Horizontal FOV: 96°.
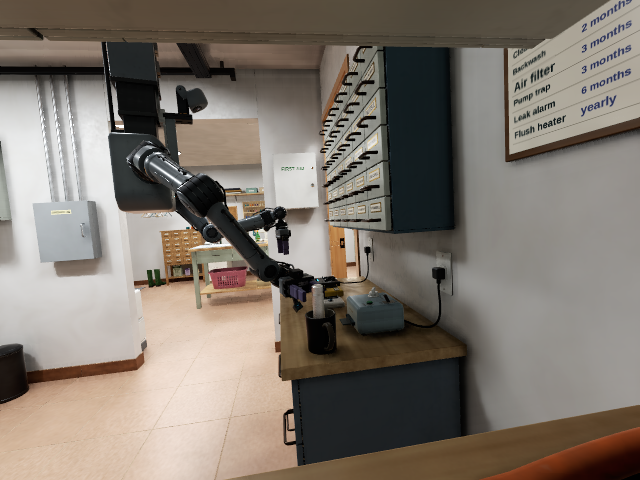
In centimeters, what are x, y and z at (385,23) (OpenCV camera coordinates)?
(5.0, -16.7, 22.2)

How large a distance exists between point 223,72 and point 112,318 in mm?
2243

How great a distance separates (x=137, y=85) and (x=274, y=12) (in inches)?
46.94

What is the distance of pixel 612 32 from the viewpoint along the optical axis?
369 millimetres

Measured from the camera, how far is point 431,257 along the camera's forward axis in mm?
878

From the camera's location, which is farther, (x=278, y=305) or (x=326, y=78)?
(x=278, y=305)

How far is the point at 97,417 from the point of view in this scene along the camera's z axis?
1.888 m

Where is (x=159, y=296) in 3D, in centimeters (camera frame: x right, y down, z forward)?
(-286.0, 100.7, 513.9)

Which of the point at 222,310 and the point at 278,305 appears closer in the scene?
the point at 278,305

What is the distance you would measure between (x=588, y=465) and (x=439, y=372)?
27.76 inches

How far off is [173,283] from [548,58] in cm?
690.0

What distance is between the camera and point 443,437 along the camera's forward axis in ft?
2.505

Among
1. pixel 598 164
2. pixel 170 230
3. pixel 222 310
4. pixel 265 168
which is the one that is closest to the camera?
pixel 598 164

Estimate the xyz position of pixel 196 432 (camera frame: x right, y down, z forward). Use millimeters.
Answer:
(-724, 1129, 1691)

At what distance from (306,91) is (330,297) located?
2.080m

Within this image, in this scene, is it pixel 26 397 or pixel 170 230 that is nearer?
pixel 26 397

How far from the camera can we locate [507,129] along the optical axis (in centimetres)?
54.6

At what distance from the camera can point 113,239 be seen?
7.884ft

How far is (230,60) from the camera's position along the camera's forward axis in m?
2.325

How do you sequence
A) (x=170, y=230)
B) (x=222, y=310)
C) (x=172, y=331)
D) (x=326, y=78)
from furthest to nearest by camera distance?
(x=170, y=230) → (x=222, y=310) → (x=172, y=331) → (x=326, y=78)

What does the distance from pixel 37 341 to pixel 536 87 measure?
346.1 centimetres

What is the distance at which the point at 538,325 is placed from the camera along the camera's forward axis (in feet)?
1.713

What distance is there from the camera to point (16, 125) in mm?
2252
